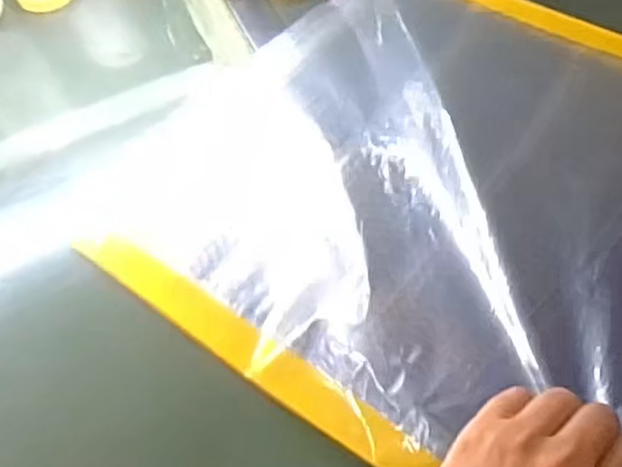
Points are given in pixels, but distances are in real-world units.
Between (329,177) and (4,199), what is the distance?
24.6 cm

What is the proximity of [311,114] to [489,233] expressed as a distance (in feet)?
0.71

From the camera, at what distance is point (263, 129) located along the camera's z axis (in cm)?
61.4

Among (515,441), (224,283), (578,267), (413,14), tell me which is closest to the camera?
(515,441)

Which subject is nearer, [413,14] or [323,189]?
[323,189]

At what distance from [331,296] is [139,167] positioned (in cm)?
22.1

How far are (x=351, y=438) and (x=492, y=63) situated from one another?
0.31m

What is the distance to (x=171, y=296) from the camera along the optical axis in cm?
53.0

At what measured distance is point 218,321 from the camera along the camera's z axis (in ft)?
1.68

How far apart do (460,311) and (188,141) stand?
298 mm

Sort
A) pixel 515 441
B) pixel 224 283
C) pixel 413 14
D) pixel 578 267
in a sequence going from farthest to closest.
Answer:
pixel 413 14 > pixel 224 283 > pixel 578 267 > pixel 515 441

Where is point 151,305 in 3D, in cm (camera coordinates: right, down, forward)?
(-10.2, 4.8, 52.8)

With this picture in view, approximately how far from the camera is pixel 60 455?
1.600ft

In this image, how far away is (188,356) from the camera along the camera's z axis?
1.660 feet

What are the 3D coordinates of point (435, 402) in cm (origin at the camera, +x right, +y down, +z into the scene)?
(7.1, 9.4, 39.5)

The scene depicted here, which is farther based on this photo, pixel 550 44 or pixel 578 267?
pixel 550 44

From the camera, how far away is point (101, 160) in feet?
2.04

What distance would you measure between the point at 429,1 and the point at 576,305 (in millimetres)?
334

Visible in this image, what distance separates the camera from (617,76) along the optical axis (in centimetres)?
50.3

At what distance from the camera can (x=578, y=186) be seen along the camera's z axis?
0.45 meters

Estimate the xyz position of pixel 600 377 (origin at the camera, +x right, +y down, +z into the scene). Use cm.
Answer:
(15.2, 7.6, 35.5)

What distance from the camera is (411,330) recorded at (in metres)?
0.43
